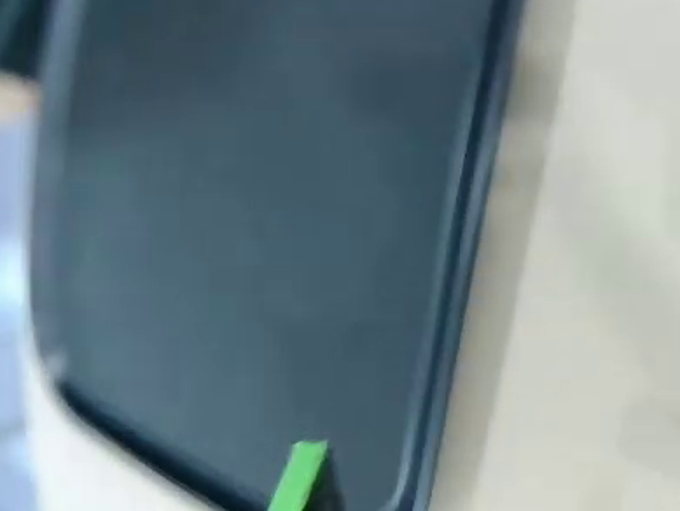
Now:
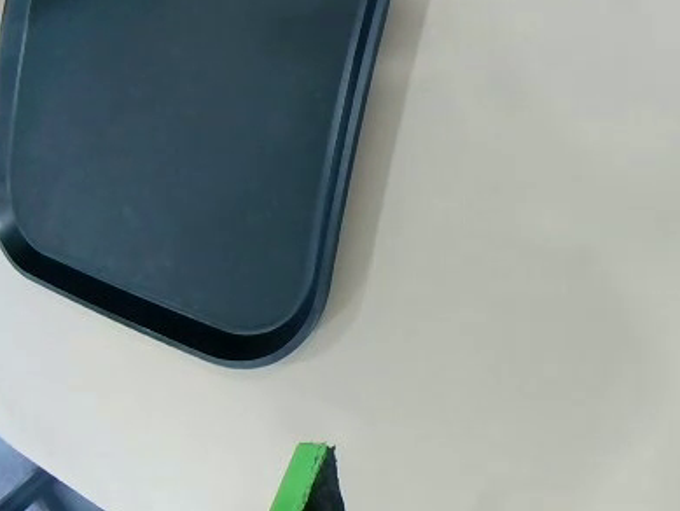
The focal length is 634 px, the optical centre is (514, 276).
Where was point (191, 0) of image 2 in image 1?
[243, 129]
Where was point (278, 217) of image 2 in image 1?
[367, 407]
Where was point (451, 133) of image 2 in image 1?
[585, 316]
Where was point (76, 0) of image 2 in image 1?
[112, 120]
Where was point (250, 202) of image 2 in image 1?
[331, 385]
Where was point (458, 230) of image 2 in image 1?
[595, 435]
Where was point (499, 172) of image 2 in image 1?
[648, 366]
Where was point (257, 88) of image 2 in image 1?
[331, 247]
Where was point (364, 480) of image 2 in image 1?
out of view
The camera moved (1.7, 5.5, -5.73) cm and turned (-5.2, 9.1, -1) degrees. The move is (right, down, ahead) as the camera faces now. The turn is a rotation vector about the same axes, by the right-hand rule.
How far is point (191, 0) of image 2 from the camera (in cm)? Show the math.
Same point in image 1: (243, 129)
Lens distortion: too large to triangulate
Estimated depth: about 26.5 cm
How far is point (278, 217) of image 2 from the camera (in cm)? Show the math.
Same point in image 1: (367, 407)
Lens distortion: too large to triangulate
Estimated depth: about 28.3 cm
